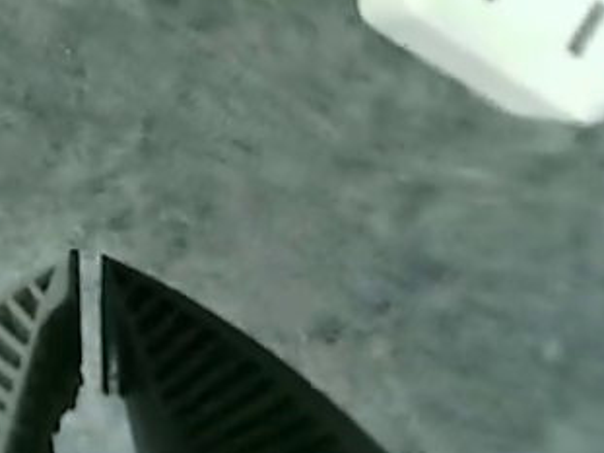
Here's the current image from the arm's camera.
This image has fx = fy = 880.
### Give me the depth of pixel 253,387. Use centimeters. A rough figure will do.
~10 cm

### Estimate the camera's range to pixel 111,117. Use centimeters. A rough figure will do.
~10 cm

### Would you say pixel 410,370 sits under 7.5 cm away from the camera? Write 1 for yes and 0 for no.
0

